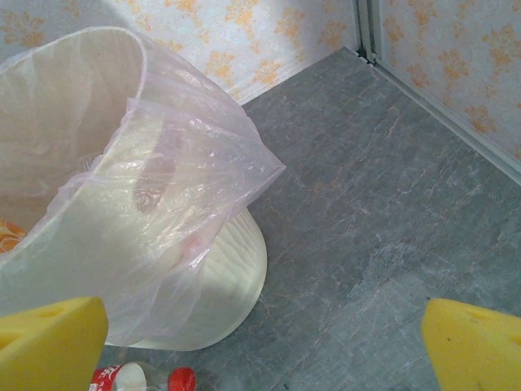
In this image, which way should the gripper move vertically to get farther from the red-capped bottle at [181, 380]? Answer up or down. Up.
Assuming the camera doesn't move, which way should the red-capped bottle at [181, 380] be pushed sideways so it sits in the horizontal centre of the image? Right.
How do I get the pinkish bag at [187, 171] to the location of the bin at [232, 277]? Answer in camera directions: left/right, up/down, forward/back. Right by 16mm, down by 104mm and forward by 130mm.
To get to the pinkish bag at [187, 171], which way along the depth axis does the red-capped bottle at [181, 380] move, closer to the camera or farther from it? Closer.
